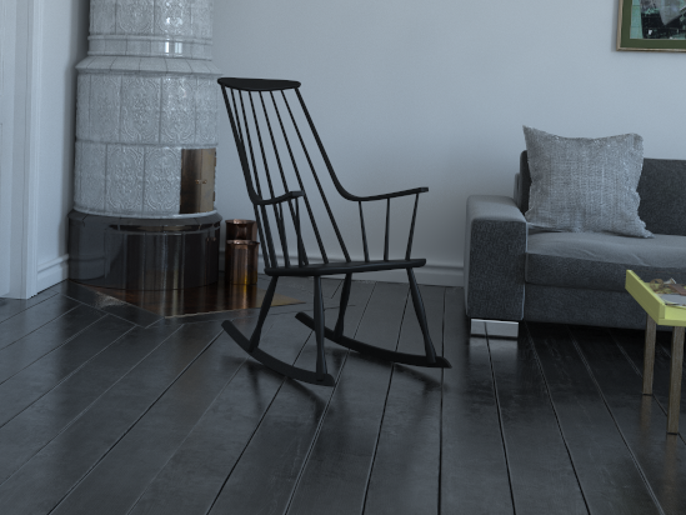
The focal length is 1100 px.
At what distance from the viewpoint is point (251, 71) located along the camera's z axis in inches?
221

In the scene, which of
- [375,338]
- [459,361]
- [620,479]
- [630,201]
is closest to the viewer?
[620,479]

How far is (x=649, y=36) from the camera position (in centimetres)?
541

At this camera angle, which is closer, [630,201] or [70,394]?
[70,394]

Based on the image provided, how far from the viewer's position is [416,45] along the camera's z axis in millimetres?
5518

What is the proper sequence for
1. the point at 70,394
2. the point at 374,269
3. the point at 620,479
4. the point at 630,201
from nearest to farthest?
the point at 620,479 → the point at 70,394 → the point at 374,269 → the point at 630,201

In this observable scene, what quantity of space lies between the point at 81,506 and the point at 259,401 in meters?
0.97

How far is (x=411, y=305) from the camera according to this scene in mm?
5115

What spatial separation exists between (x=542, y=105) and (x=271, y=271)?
2240 mm

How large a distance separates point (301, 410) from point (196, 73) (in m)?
2.23

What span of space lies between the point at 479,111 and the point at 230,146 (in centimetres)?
129

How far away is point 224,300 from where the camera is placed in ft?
16.3

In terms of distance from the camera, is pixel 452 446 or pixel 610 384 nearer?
pixel 452 446

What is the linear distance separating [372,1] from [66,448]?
3266 millimetres

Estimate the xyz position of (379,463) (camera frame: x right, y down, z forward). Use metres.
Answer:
(0.09, 0.54, 2.97)

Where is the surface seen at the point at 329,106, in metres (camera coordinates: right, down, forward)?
(-0.07, -0.77, 5.60)

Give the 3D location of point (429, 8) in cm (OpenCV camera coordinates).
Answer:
(43, -125, 548)

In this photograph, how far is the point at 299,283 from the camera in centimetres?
554

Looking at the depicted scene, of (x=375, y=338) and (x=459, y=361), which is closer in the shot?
(x=459, y=361)

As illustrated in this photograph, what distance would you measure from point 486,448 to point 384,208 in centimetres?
264

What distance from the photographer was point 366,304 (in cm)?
510

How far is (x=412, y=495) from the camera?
2752 millimetres

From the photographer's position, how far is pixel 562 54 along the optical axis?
215 inches
